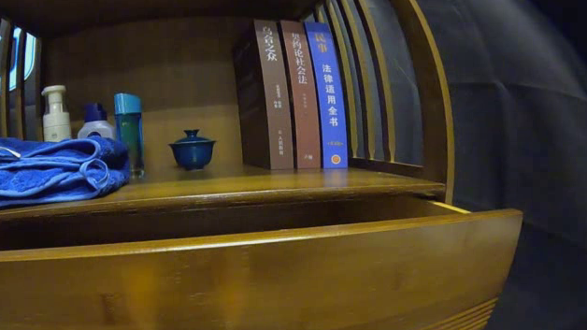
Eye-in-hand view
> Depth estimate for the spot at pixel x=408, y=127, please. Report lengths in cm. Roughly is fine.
89 cm.
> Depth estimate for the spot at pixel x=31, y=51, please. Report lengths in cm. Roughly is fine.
40 cm.
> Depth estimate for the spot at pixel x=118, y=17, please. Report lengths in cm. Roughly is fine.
46 cm.
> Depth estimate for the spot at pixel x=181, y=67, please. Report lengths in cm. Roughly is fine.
53 cm.
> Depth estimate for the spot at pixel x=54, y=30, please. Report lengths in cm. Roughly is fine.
41 cm.
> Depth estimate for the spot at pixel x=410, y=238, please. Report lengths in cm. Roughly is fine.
16 cm.
